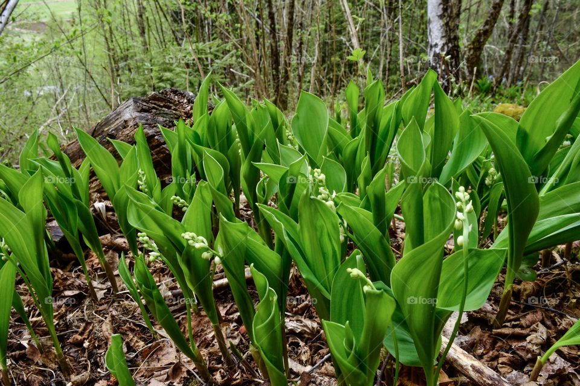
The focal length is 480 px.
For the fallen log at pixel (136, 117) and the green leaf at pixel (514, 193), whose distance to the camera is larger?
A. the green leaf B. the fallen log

B. the fallen log

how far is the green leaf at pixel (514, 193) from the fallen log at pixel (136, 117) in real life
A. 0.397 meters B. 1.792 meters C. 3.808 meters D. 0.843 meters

D. 0.843 meters

